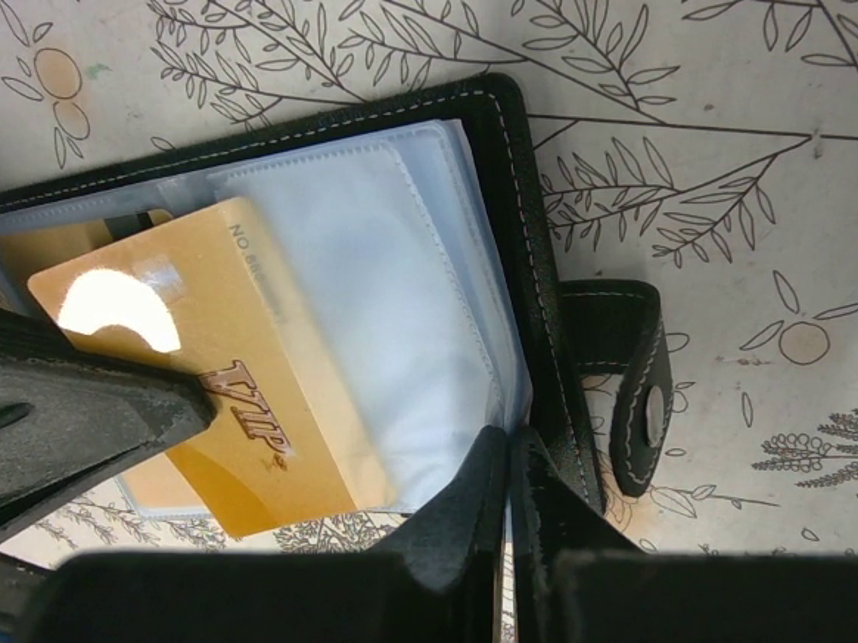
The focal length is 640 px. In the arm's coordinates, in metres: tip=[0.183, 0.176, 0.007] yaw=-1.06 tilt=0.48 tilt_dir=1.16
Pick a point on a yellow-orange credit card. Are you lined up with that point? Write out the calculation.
Yellow-orange credit card: pixel (235, 387)
Going straight down, the gripper lands at: (515, 428)
Gap right in the image ~ -0.067 m
Gap up in the image ~ 0.010 m
Image right, in the arm's axes = (cos(yaw), sin(yaw)) = (cos(-1.06), sin(-1.06)) = (0.489, -0.872)
Image up, in the arm's axes = (-sin(yaw), cos(yaw)) = (0.872, 0.489)
Move = gap right * image right + gap up * image up = -0.067 * (0.489, -0.872) + 0.010 * (0.872, 0.489) = (-0.024, 0.063) m
New position = tip + move = (0.183, 0.176) + (-0.024, 0.063) = (0.159, 0.239) m
Distance to move = sqrt((-0.024)**2 + 0.063**2) = 0.067 m
Lined up (within 0.02 m)? 0.067 >= 0.02, so no
